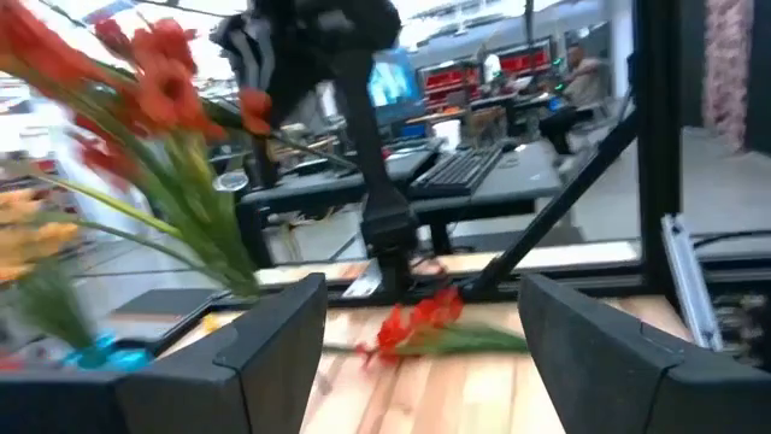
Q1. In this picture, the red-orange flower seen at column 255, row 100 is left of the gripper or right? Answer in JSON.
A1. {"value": "left"}

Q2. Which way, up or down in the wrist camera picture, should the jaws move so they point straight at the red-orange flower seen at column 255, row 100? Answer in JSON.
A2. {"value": "up"}

